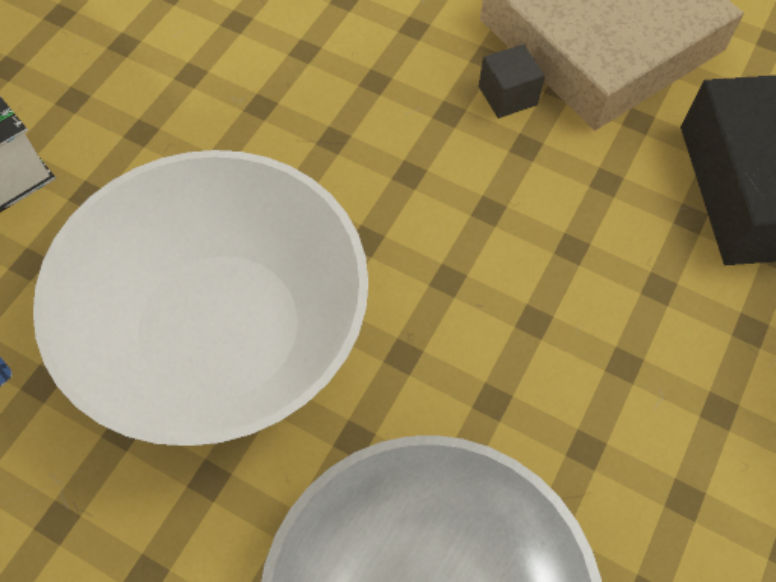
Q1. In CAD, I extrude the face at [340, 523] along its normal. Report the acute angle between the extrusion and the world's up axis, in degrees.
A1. 42 deg

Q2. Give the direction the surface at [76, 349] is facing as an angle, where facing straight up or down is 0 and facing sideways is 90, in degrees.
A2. 60 deg

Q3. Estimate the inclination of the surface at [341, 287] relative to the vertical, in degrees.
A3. 31 deg

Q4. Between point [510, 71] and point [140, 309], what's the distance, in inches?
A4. 6.8 in

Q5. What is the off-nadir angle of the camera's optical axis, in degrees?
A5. 27 deg

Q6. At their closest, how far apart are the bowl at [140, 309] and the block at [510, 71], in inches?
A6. 3.6 in

